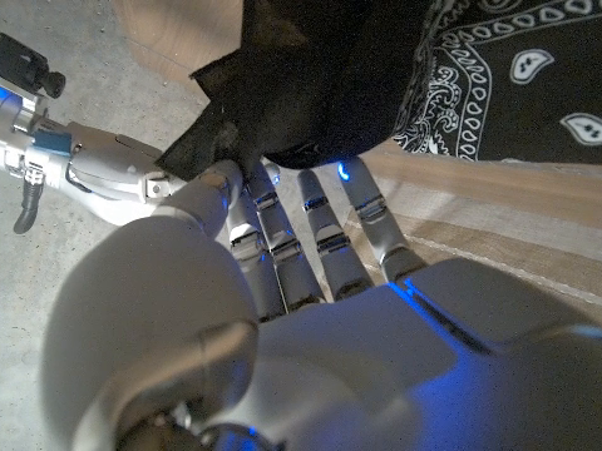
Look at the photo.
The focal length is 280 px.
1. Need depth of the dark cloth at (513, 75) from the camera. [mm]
189 millimeters
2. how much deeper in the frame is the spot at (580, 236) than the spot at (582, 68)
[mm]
382 millimeters
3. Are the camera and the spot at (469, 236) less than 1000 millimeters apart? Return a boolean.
true
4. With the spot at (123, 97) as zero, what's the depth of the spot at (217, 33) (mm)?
-323 millimeters
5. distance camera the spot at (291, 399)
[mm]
56 millimeters
